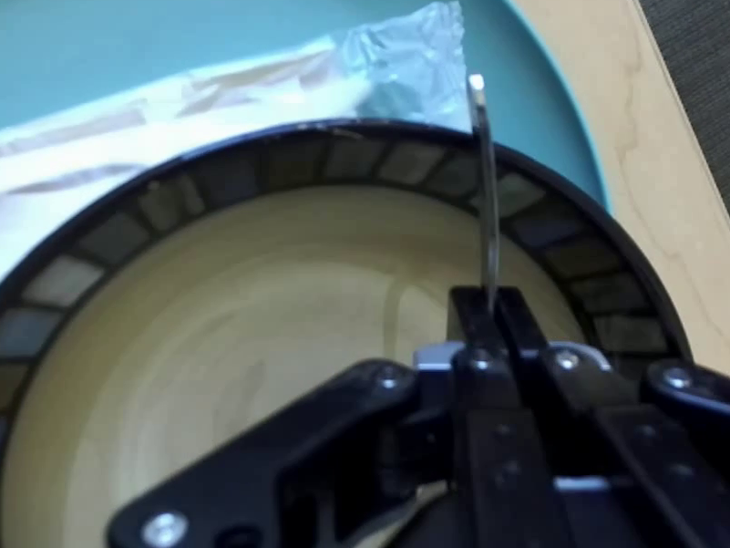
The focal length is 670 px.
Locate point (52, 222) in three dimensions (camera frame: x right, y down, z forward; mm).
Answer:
(-83, -14, 176)

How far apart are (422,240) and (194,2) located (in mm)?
94

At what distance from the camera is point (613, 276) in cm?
17.7

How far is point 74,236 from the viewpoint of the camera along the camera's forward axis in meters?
0.14

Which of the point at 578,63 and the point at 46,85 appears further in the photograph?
the point at 578,63

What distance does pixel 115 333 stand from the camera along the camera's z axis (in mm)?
172

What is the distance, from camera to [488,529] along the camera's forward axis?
77 millimetres

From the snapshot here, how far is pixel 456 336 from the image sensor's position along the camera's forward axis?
0.500 ft

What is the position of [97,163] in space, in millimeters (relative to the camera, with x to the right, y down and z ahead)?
(-72, -30, 179)

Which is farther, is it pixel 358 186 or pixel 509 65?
pixel 509 65

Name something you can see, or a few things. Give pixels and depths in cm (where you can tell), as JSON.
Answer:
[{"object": "clear-wrapped white packet", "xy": [47, 178]}, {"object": "dark bowl", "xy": [338, 155], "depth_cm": 15.2}, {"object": "light blue plate", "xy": [28, 10], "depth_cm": 17.7}, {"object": "fork", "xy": [488, 210], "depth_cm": 16.9}]

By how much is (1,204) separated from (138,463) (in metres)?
0.08

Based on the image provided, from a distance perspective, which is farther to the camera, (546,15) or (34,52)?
(546,15)

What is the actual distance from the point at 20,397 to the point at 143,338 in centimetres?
3.4

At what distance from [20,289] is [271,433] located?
2.59 inches

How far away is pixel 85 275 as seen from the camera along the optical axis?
0.15 meters

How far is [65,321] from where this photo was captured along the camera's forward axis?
15.4cm

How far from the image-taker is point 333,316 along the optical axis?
201 millimetres
